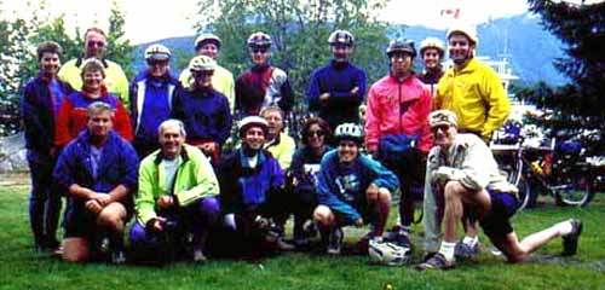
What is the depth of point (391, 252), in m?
6.852
